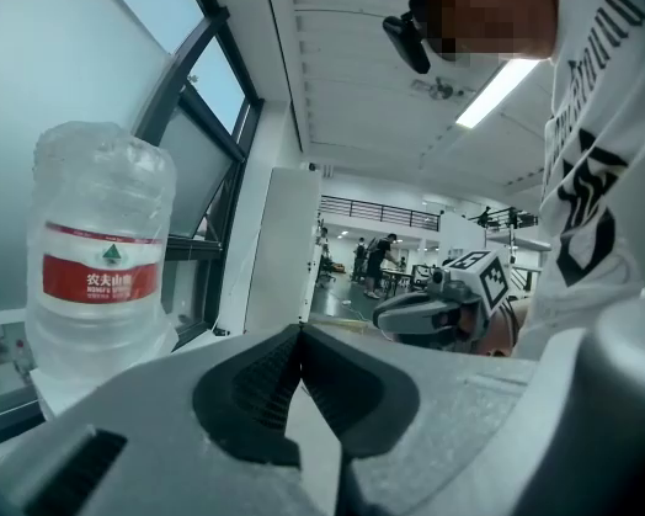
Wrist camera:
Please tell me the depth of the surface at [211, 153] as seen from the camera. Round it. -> 1.06 m
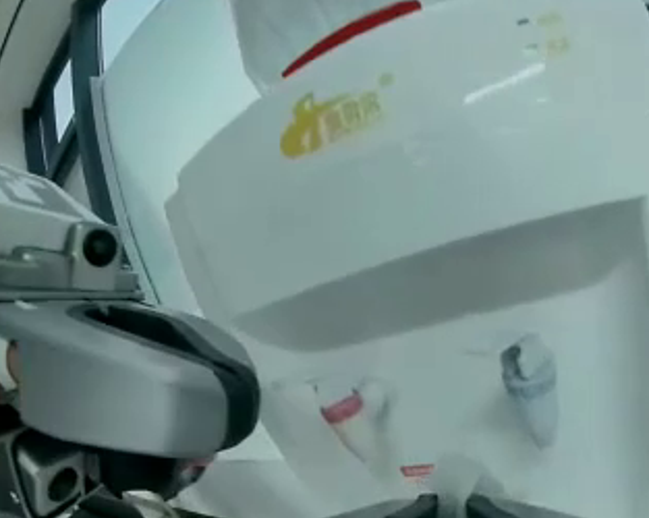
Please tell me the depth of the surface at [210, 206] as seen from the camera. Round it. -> 0.21 m
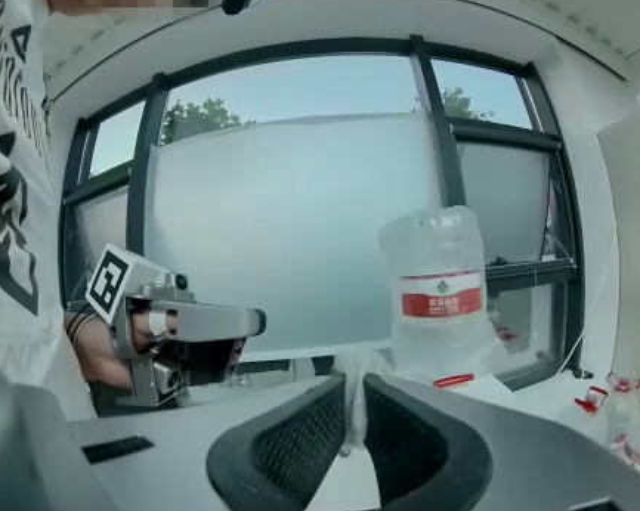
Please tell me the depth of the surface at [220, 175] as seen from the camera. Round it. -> 1.17 m
